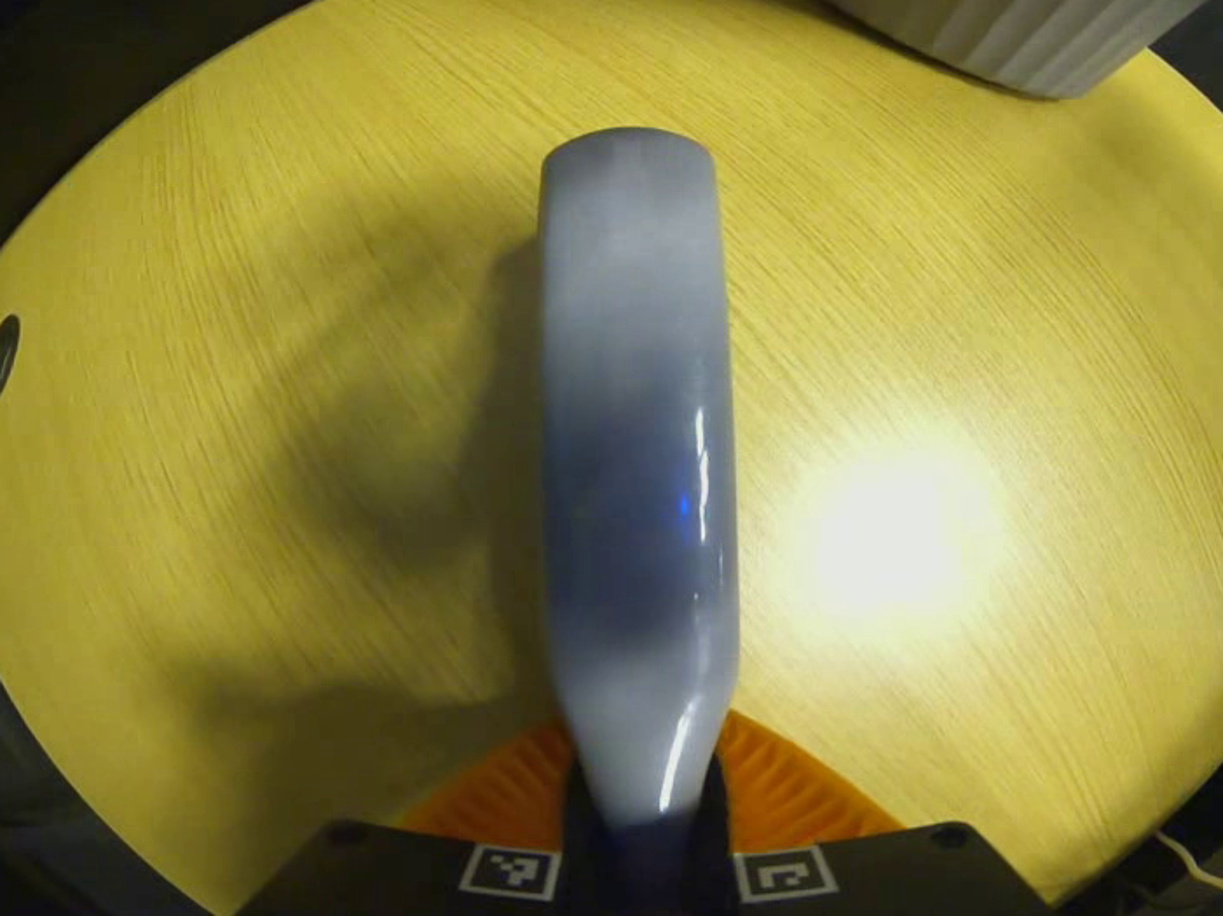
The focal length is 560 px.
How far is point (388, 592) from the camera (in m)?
0.130
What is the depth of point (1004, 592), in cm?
14.1
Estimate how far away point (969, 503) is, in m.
0.142
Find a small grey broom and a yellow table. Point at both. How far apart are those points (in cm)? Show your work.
Small grey broom: at (637, 412), depth ≈ 9.4 cm
Yellow table: at (271, 342), depth ≈ 13.1 cm
Gap across the image ≈ 11.1 cm
Depth gap = 13.1 - 9.4 = 3.7 cm
Total distance = √(gap across the image² + depth gap²) = √(11.1² + 3.7²) = 11.7 cm
